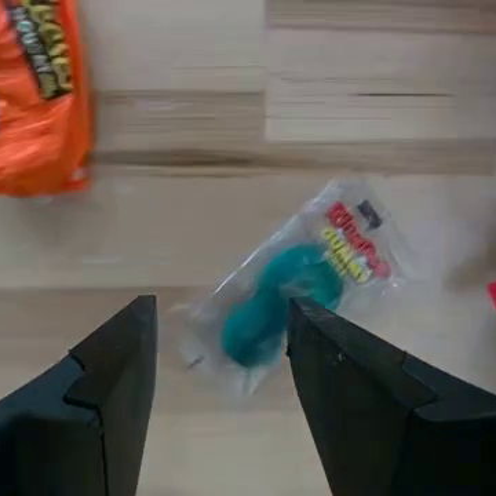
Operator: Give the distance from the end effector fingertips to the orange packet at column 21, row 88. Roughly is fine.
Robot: About 8 centimeters.
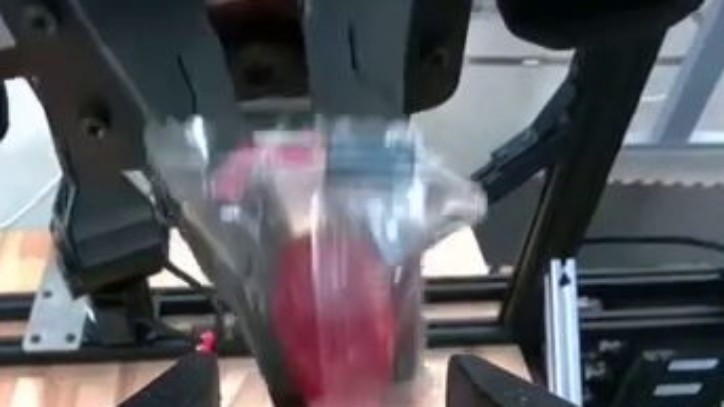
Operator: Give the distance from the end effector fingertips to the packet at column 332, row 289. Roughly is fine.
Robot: About 4 centimeters.
